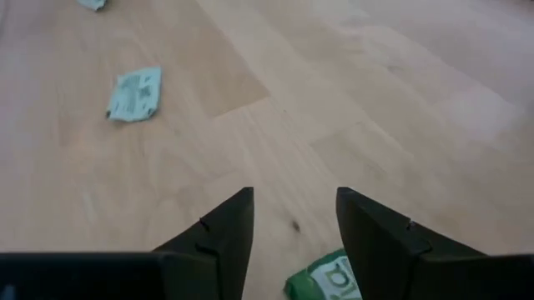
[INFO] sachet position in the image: x=327, y=280
